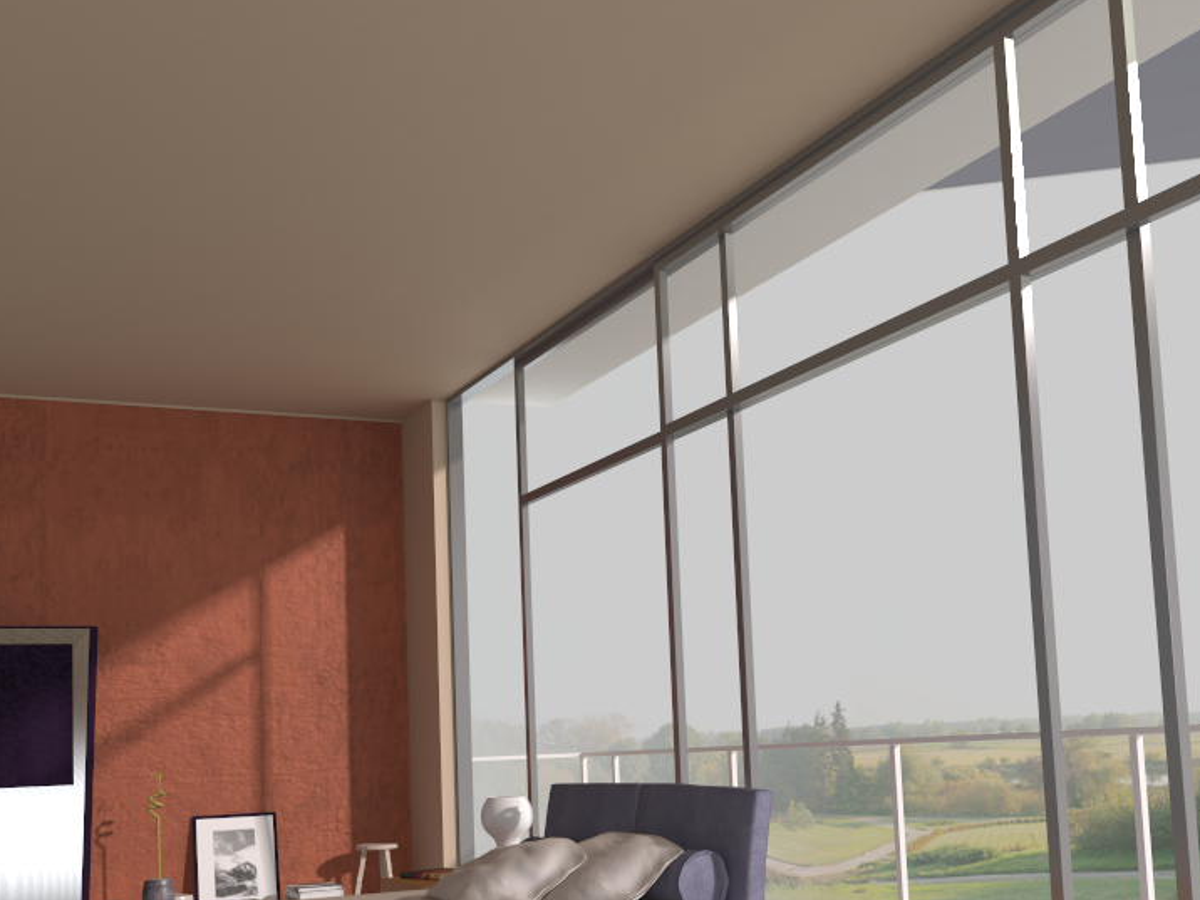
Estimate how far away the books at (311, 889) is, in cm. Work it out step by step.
Edge pixels: (284, 893), (343, 888)
True size ≈ 32.4 cm
Size in the image = √((343 − 284)² + (893 − 888)²) = 59 px
Focal length ≈ 1490 px
Depth = focal length × true size / size in the image = 1490 × 32.4 / 59 = 818.2 cm
